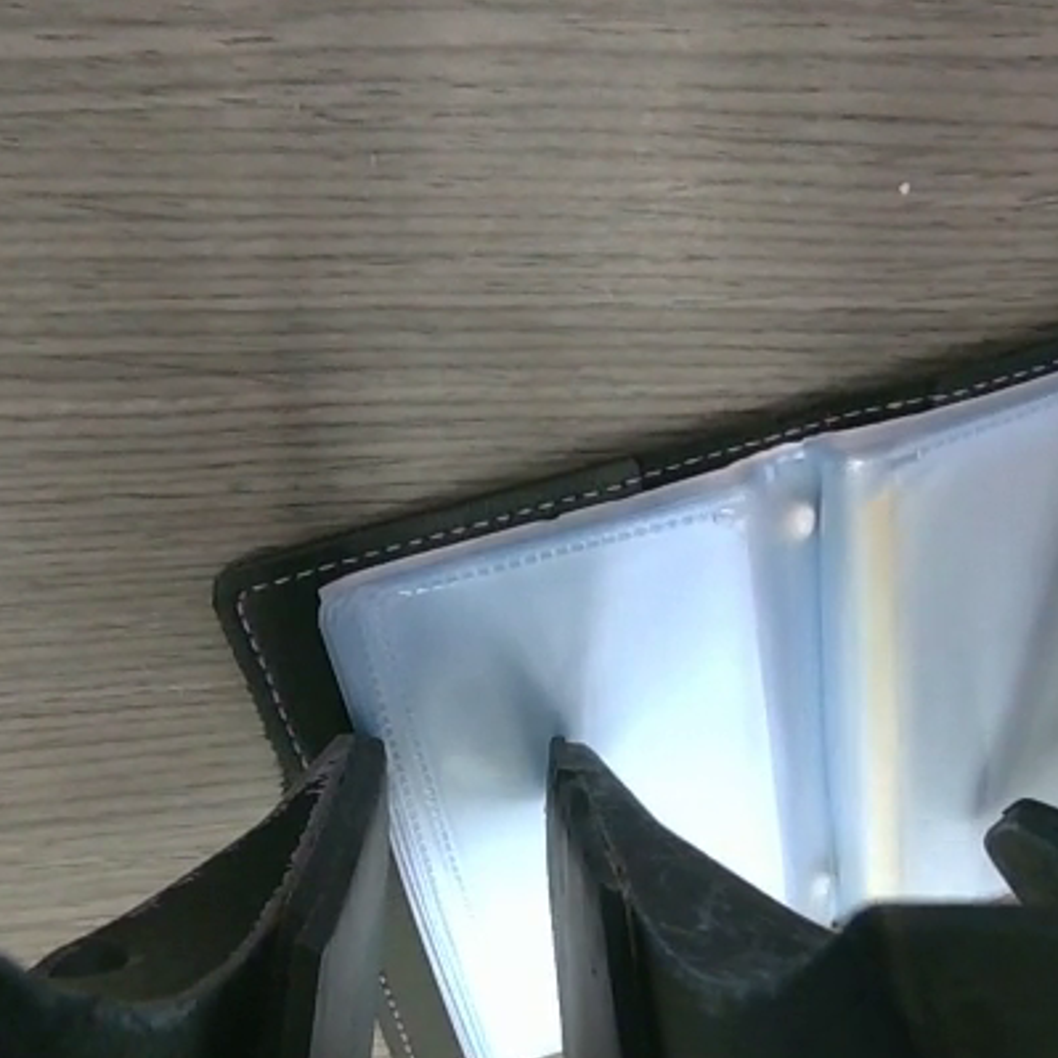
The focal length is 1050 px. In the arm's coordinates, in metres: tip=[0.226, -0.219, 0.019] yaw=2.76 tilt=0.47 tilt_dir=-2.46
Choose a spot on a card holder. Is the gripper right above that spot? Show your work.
Card holder: pixel (711, 547)
Going straight down, the gripper lands at: (464, 761)
Gap right in the picture ≈ 0.033 m
Gap up in the picture ≈ 0.031 m
Picture right, in the arm's axes = (cos(yaw), sin(yaw)) = (cos(2.76), sin(2.76)) = (-0.928, 0.372)
Picture up, in the arm's axes = (-sin(yaw), cos(yaw)) = (-0.372, -0.928)
Move = gap right × picture right + gap up × picture up = 0.033 × (-0.928, 0.372) + 0.031 × (-0.372, -0.928) = (-0.042, -0.016) m
New position = tip + move = (0.226, -0.219) + (-0.042, -0.016) = (0.184, -0.235) m
Distance to move = √((-0.042)² + (-0.016)²) = 0.045 m
Lined up (within 0.02 m)? 0.045 ≥ 0.02, so no
